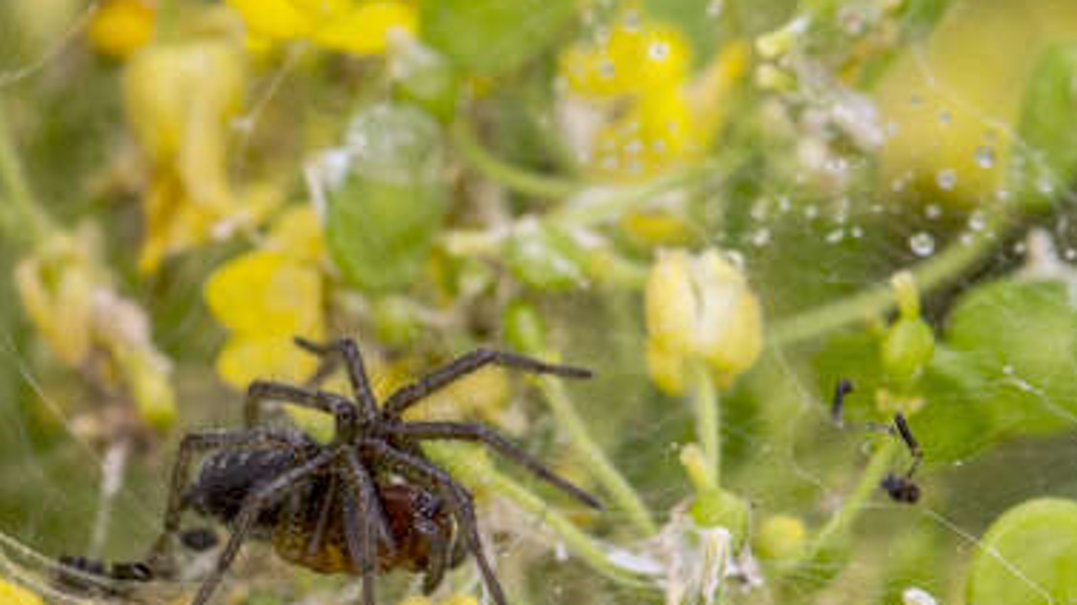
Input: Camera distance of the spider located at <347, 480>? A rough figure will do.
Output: 10 centimetres
